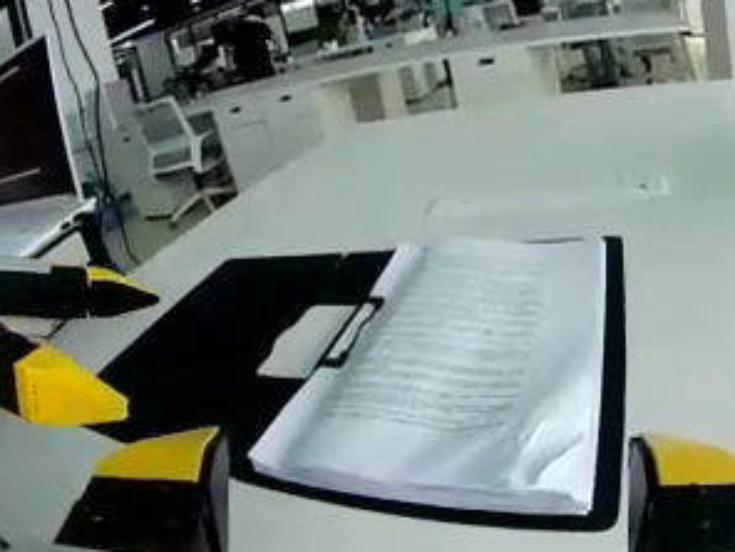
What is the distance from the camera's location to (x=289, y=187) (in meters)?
0.93

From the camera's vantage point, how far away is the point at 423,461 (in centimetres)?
29.2

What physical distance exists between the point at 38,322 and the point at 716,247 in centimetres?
52.1

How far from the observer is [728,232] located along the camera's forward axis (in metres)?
0.41

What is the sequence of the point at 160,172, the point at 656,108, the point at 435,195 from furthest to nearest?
1. the point at 160,172
2. the point at 656,108
3. the point at 435,195

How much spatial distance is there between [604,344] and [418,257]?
22.9 centimetres

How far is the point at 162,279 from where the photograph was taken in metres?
0.70

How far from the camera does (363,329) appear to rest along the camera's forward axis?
43.6 centimetres

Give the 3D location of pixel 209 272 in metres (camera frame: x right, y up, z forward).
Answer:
(-0.211, 0.002, 0.679)

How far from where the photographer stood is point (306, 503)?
0.30 metres

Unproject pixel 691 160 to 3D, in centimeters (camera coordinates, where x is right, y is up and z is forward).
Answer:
(42.1, 14.2, 57.6)

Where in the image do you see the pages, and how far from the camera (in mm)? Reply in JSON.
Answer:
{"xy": [470, 341], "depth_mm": 386}

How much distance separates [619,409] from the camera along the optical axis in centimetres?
29.0

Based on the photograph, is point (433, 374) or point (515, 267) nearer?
point (433, 374)

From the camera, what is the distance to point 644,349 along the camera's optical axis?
328 millimetres

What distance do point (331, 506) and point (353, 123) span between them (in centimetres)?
298.5

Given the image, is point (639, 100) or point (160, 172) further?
point (160, 172)

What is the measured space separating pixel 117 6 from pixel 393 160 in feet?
18.41
